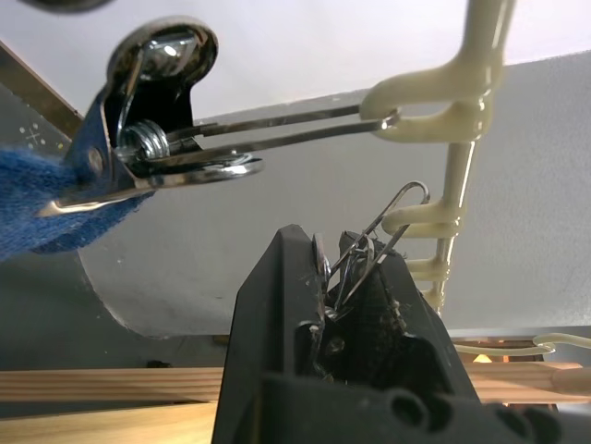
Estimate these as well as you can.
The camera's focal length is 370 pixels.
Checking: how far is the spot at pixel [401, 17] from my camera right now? 61.0cm
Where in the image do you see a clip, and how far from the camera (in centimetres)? [355, 264], 8.5cm
